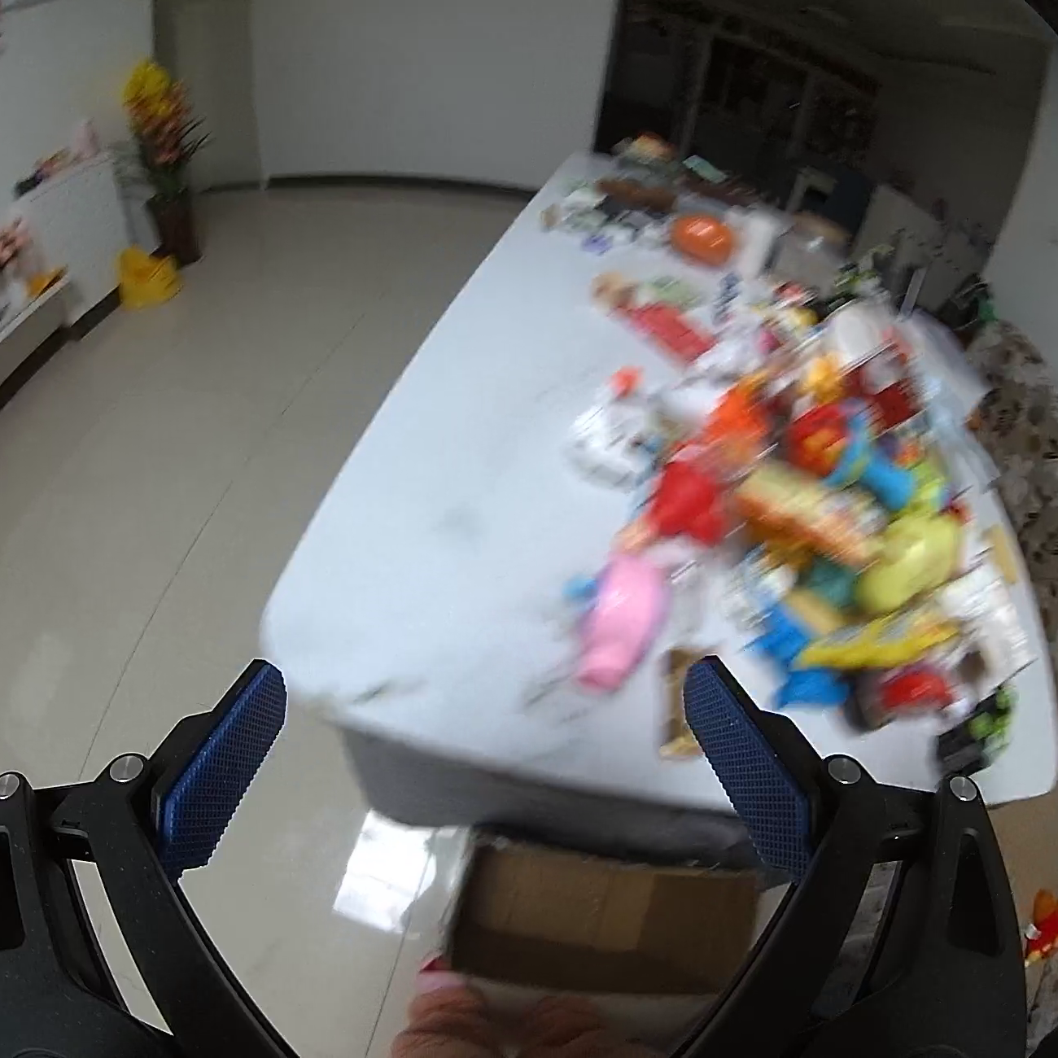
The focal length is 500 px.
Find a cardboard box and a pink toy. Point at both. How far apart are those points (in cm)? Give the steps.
Cardboard box: at (648, 942), depth ≈ 64.1 cm
Pink toy: at (626, 615), depth ≈ 24.3 cm
Difference across the image ≈ 74.2 cm
Depth difference = 64.1 − 24.3 = 39.8 cm
Distance = √(difference across the image² + depth difference²) = √(74.2² + 39.8²) = 84.2 cm
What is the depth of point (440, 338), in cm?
46.3
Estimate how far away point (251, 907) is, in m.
0.672
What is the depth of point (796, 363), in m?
0.302
